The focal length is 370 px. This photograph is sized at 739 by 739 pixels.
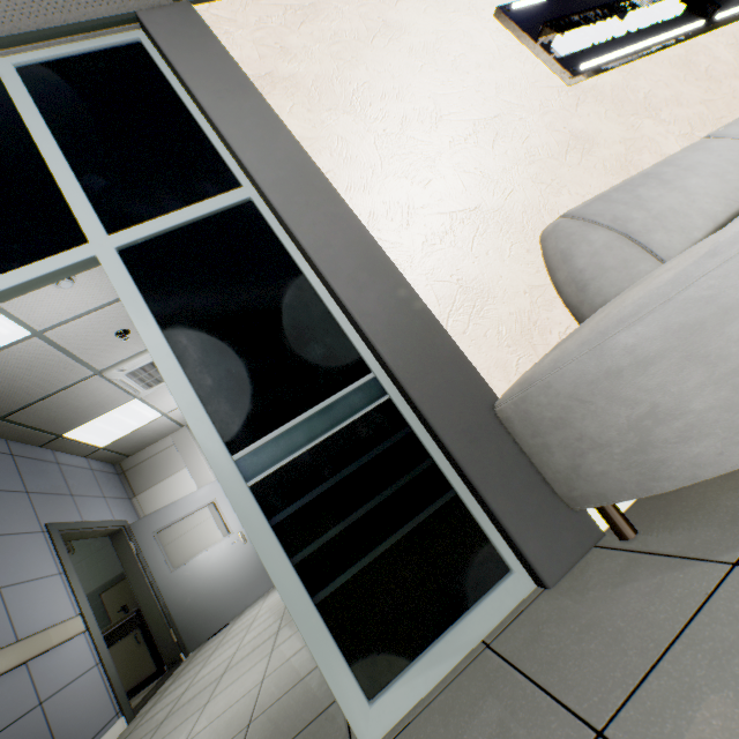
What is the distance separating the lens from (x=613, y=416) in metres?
1.02

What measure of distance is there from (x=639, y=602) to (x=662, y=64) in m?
3.40

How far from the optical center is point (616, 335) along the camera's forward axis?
996 millimetres

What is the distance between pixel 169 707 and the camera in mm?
3164

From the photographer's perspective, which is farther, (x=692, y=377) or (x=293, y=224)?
(x=293, y=224)

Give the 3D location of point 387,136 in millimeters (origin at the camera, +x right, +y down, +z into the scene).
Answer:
(93, -1211, 1924)

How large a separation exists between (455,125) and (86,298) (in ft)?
10.9

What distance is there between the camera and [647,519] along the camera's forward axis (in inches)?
48.8

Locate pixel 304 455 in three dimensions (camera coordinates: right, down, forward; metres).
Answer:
(-0.24, 0.32, 1.37)

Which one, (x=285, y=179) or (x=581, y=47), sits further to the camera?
(x=581, y=47)

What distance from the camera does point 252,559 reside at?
612cm

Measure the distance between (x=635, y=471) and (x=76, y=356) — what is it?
186 inches

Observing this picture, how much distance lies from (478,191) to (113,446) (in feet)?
21.5

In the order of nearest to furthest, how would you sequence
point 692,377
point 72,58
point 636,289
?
1. point 692,377
2. point 636,289
3. point 72,58

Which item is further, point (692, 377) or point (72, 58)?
point (72, 58)

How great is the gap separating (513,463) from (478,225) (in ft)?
3.70

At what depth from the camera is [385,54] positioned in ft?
7.10

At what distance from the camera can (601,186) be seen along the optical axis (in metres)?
2.01

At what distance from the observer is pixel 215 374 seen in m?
1.44

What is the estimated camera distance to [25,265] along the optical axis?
149cm

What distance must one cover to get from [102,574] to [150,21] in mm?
7272

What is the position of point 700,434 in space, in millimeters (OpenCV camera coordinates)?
(815, 161, 910)

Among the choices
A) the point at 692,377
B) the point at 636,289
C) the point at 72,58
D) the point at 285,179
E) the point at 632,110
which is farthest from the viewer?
the point at 632,110
